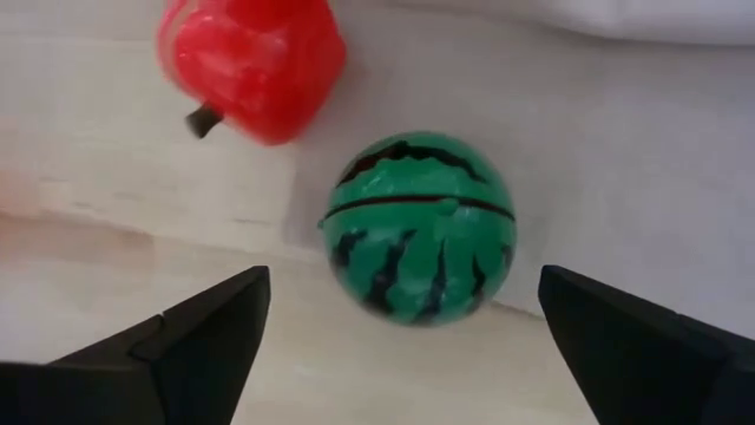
Prompt: Does hugging the right side of the frame give less or more clearance from the red apple than hugging the left side?
Response: more

Prompt: Is a leftward move in the image the correct choice for getting from the red apple to the green striped watermelon ball?
Response: no

Prompt: If pixel rows were numbered from the bottom of the photo upward, which of the red apple or the green striped watermelon ball would sit on a lower-numbered row?
Response: the green striped watermelon ball

